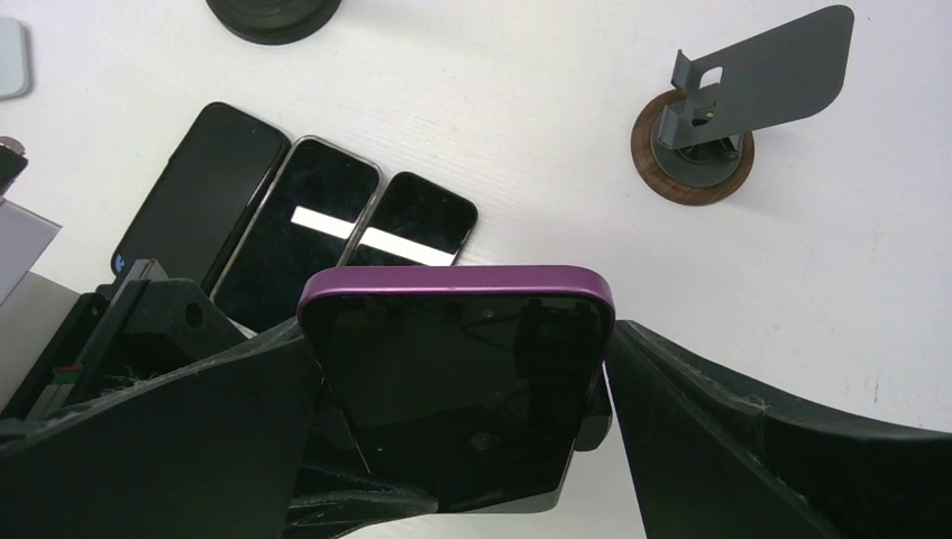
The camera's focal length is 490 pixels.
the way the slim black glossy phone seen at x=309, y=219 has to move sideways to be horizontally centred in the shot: right.
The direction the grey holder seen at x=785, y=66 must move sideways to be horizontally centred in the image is left.
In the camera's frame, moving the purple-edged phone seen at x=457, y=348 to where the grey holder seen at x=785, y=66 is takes 178 mm right, 131 mm up and 150 mm forward.
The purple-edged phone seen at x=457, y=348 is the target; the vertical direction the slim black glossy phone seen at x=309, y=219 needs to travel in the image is down.
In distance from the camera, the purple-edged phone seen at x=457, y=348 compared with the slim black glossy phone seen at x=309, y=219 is closer.
